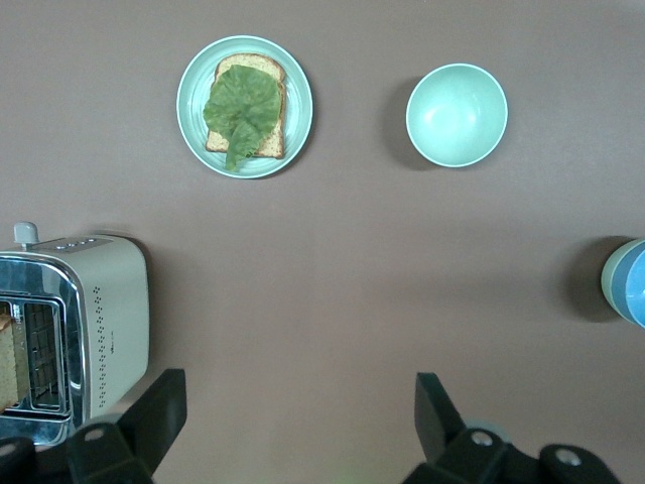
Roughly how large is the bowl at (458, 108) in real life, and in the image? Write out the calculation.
Physical size ≈ 13.7 cm
Edges: (457, 64), (457, 166)
Size in pixels = 166 − 64 = 102 px
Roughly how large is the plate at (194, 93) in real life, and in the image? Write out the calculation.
Physical size ≈ 20.1 cm
Edges: (244, 35), (244, 177)
Size in pixels = 177 − 35 = 142 px
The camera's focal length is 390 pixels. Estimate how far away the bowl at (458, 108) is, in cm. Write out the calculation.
Distance from the camera = focal length × physical size / size in pixels = 390 × 13.7 / 102 = 52.4 cm
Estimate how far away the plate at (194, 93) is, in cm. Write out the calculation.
Distance from the camera = focal length × physical size / size in pixels = 390 × 20.1 / 142 = 55.2 cm
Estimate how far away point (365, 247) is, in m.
0.61
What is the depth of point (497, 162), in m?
0.58
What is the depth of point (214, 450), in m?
0.69
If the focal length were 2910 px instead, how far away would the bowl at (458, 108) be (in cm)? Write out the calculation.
Distance from the camera = focal length × physical size / size in pixels = 2910 × 13.7 / 102 = 390.9 cm
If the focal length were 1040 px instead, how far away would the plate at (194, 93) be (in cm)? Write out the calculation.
Distance from the camera = focal length × physical size / size in pixels = 1040 × 20.1 / 142 = 147.2 cm
